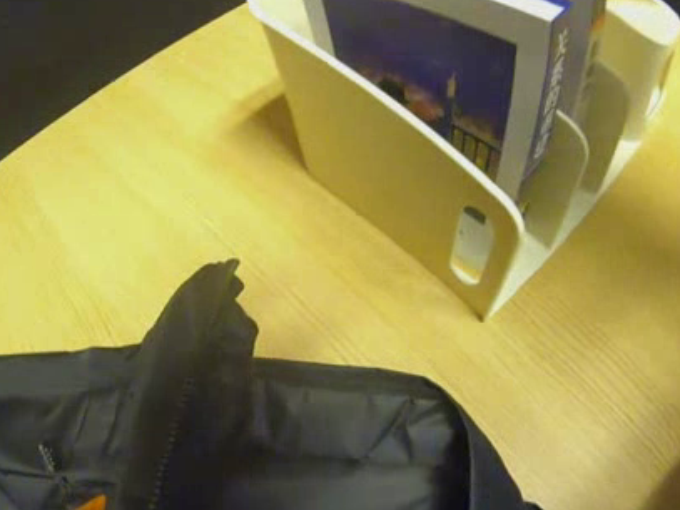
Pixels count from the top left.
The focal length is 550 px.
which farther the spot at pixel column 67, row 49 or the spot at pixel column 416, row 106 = spot at pixel column 67, row 49
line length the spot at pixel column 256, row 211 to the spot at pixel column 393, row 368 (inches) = 8
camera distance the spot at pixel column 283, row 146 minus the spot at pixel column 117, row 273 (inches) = 3
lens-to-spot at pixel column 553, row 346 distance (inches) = 16
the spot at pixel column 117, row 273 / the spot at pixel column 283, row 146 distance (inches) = 9
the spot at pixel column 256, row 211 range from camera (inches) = 19
